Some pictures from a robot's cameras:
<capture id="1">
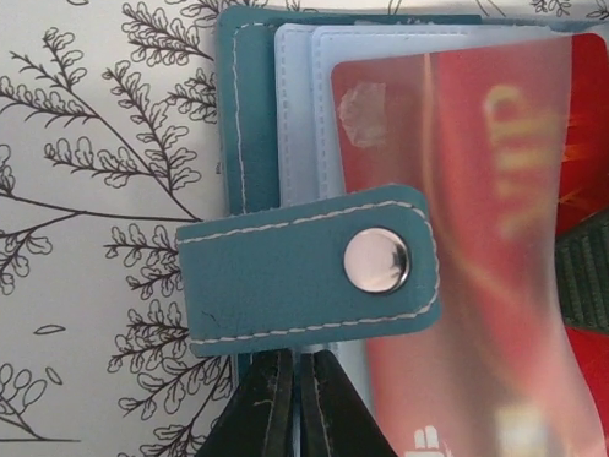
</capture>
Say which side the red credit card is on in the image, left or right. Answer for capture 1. right
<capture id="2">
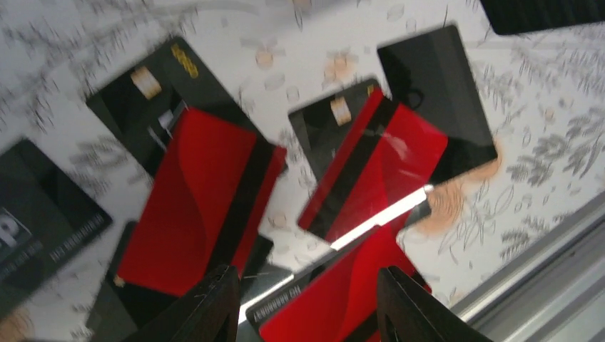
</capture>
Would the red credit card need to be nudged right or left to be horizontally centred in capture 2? right
